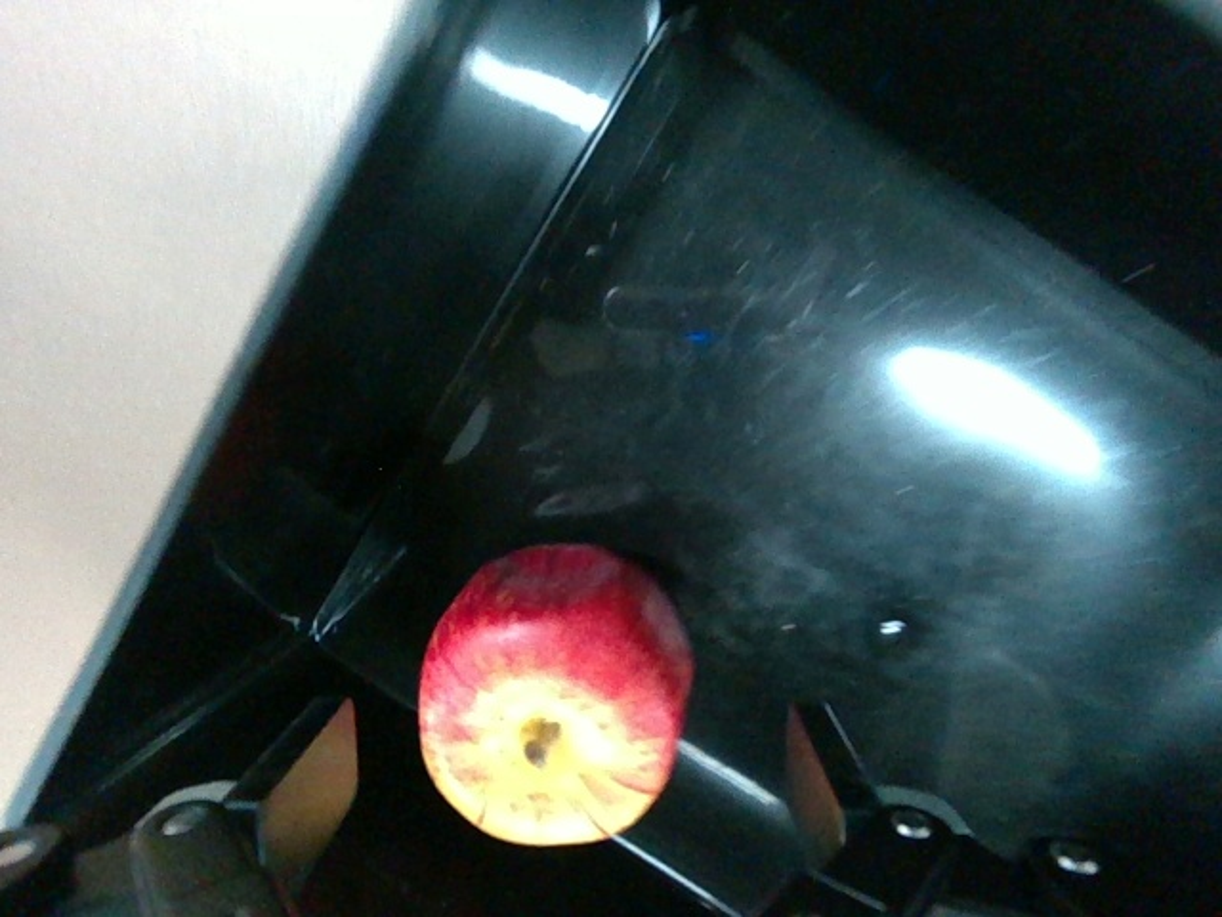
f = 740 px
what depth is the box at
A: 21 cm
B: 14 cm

A: 21 cm

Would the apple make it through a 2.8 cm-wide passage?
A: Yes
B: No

B: No

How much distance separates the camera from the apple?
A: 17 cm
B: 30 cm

A: 17 cm

